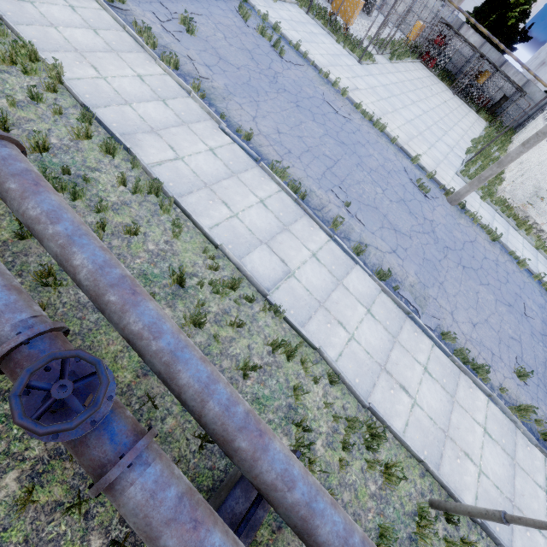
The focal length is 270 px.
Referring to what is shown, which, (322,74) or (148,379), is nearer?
(148,379)

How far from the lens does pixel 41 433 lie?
2.05 meters

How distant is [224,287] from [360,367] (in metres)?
3.49

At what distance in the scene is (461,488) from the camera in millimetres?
5637

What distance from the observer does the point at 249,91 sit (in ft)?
32.3

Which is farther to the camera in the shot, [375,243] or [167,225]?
[375,243]

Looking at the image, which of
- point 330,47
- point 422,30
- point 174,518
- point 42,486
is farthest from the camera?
point 422,30

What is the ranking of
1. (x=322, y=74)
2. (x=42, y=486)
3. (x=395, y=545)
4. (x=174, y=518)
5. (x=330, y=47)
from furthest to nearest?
1. (x=330, y=47)
2. (x=322, y=74)
3. (x=395, y=545)
4. (x=42, y=486)
5. (x=174, y=518)

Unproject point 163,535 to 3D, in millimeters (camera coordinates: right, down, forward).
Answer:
(-1032, 2462, 2570)

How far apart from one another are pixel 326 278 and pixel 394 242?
3.65 m

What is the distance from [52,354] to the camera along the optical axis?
90.6 inches

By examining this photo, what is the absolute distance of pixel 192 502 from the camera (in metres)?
2.80

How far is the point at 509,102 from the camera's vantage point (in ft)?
95.0

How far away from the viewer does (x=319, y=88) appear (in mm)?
12812

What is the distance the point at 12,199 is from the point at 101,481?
3.52 meters

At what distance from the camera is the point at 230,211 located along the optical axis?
6.64 metres

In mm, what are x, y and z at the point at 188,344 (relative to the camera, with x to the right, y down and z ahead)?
(-1096, 909, 3525)

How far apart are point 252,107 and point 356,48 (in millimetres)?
13694

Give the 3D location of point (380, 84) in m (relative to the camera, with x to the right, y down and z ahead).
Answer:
(6.87, -12.12, 17.52)

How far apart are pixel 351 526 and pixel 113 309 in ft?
12.8

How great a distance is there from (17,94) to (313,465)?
9.18 metres

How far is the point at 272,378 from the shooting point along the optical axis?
5.07m

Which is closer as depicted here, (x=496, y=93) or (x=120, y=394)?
(x=120, y=394)
